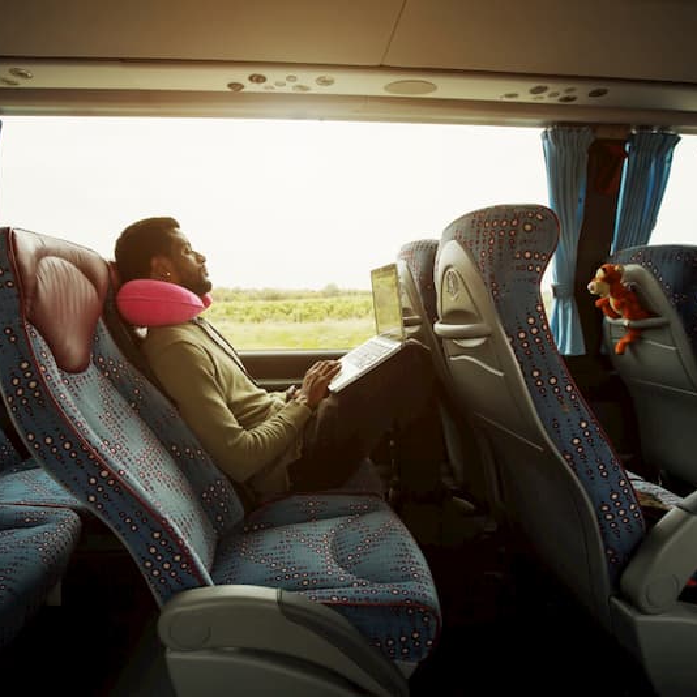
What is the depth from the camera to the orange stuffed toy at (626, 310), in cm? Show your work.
Opposite edges: (603, 264), (635, 342)
True size across the view ≈ 36.8 cm
Apparent size = √((635 - 603)² + (342 - 264)²) = 84 px
Focal length ≈ 510 px
Distance = focal length × true size / apparent size = 510 × 36.8 / 84 = 223.4 cm
